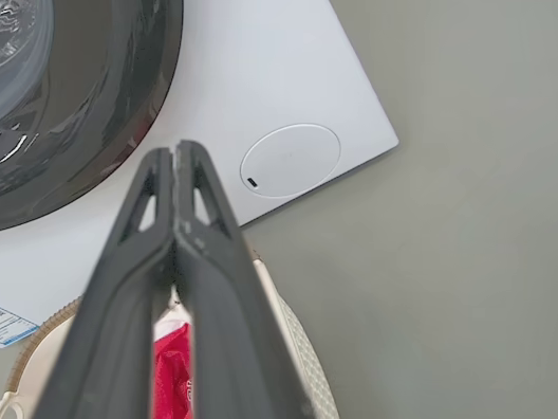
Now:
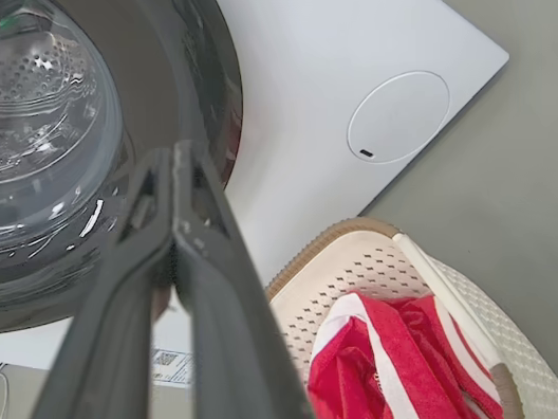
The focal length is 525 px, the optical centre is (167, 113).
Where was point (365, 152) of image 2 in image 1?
[251, 181]
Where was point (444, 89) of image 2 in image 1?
[337, 151]
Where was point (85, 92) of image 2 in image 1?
[12, 27]
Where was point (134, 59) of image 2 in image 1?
[81, 13]
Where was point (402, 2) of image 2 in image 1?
[334, 61]
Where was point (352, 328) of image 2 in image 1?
[182, 334]
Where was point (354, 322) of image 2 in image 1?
[186, 329]
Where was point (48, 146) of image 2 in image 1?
out of view
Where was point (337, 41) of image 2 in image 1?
[268, 73]
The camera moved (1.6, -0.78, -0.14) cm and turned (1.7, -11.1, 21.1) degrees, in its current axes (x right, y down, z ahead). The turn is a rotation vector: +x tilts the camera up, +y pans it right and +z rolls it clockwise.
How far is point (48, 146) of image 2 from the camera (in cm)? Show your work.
In image 1: out of view, so can't triangulate
Depth by eye ≈ 50.9 cm
